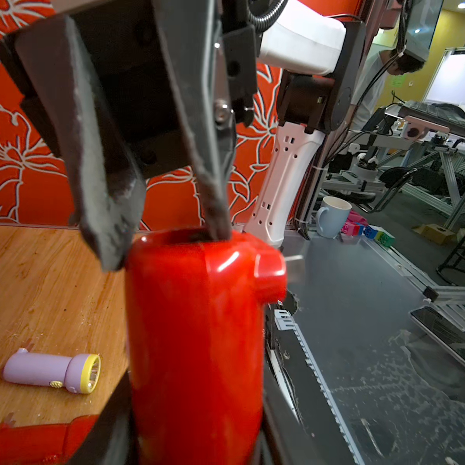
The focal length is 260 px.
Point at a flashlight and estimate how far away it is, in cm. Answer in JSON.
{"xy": [50, 370], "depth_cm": 35.8}
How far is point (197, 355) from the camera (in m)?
0.06
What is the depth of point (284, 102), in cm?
38.0
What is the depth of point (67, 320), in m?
0.46
